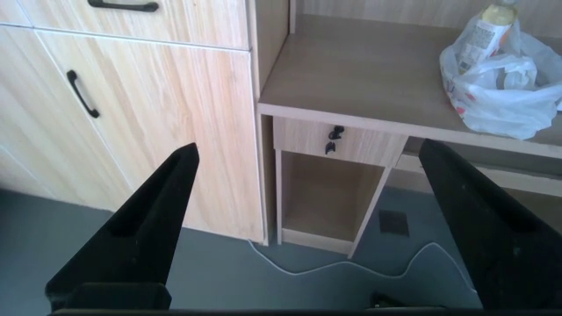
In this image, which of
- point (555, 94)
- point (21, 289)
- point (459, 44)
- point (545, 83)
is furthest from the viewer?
point (21, 289)

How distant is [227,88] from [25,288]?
972 millimetres

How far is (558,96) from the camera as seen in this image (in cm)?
50.1

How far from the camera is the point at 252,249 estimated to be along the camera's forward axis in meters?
1.020

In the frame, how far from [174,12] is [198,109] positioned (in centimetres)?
19.0

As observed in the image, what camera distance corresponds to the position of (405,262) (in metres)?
0.982

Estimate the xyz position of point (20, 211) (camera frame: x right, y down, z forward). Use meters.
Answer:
(-0.973, 0.173, 1.087)

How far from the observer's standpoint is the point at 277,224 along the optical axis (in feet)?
3.325

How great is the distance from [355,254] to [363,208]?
9.61 inches

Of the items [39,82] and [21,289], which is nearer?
[39,82]

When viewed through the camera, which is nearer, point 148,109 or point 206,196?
point 148,109

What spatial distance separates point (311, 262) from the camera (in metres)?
0.993

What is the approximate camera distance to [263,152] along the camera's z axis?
67.8 cm

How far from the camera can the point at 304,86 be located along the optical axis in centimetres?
60.0

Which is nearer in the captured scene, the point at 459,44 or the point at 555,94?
the point at 555,94

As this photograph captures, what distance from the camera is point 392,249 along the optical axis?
1.010 meters

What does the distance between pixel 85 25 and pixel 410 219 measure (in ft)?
3.638

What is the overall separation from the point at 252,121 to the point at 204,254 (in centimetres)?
61.0

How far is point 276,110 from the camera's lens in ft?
1.858

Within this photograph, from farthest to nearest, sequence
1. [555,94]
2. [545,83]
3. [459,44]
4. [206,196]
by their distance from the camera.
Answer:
[206,196]
[459,44]
[545,83]
[555,94]

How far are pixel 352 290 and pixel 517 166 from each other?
59.0cm

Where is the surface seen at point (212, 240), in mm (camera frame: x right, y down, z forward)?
(-237, 272, 1042)

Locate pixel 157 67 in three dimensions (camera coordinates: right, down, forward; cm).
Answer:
(-23.0, -18.6, 54.6)
